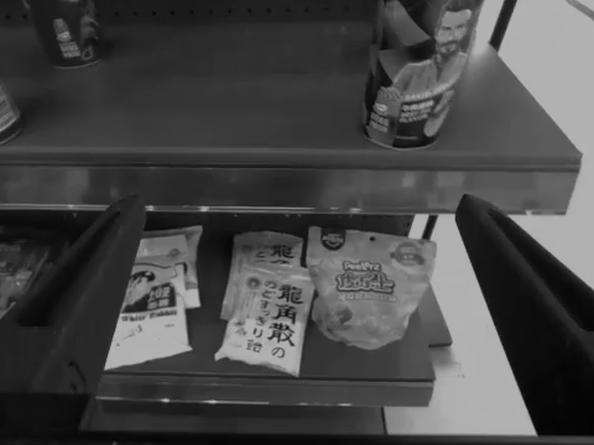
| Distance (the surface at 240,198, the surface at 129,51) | 0.271 metres |
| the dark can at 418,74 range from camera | 0.279 metres |
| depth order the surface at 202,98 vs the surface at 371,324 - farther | the surface at 371,324 |
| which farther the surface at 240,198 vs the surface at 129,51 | the surface at 129,51 |
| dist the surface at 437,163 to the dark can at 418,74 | 0.071 metres |
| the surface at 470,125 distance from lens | 0.347 metres |
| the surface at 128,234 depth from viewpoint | 0.108 metres |
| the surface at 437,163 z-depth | 0.318 metres |
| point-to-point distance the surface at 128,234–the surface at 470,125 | 0.316 metres |
